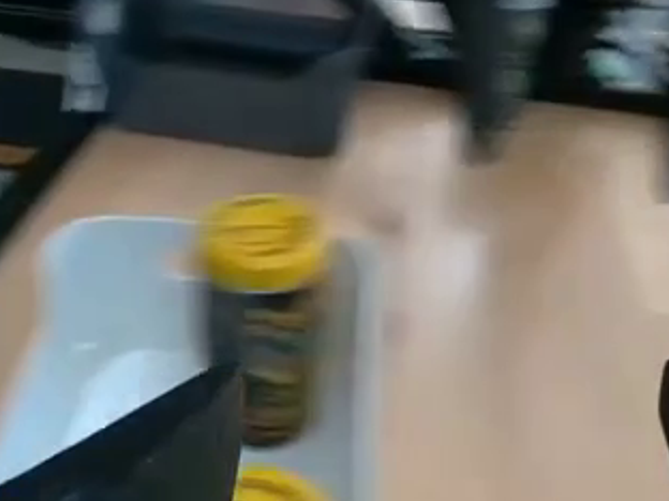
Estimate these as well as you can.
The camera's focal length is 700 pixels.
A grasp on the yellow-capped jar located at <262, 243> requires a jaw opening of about 42 mm.
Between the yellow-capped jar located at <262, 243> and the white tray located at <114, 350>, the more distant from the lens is the white tray.
